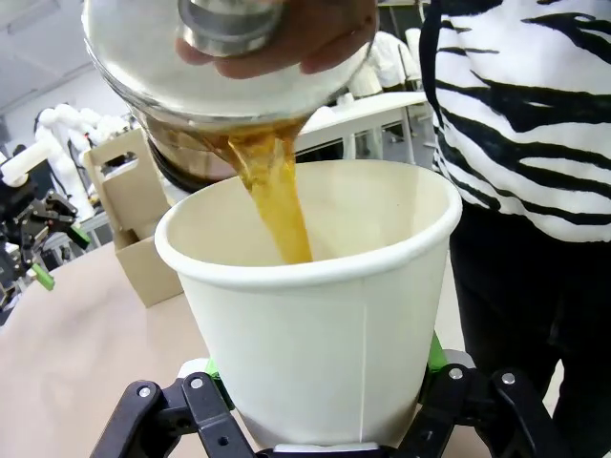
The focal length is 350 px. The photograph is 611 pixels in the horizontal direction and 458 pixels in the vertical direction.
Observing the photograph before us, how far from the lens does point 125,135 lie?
1.419ft

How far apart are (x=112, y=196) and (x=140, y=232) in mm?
77

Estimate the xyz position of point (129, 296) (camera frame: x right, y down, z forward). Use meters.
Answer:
(-0.271, 0.092, 0.481)

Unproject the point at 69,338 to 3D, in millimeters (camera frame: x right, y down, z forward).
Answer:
(-349, 151, 413)

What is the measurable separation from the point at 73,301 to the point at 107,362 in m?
0.258

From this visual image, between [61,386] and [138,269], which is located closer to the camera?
[61,386]

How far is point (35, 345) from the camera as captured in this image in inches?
16.25

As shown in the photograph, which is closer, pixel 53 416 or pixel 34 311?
pixel 53 416

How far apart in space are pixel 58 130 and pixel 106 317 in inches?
82.66

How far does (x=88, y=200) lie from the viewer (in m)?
1.841

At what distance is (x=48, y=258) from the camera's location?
172.6cm

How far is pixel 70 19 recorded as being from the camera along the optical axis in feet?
9.420

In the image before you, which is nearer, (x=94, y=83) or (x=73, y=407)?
(x=73, y=407)

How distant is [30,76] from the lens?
12.203 ft

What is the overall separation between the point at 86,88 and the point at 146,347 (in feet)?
21.427

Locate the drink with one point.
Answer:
[276,199]

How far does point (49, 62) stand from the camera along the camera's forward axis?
12.069 ft

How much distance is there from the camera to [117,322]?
0.421 meters
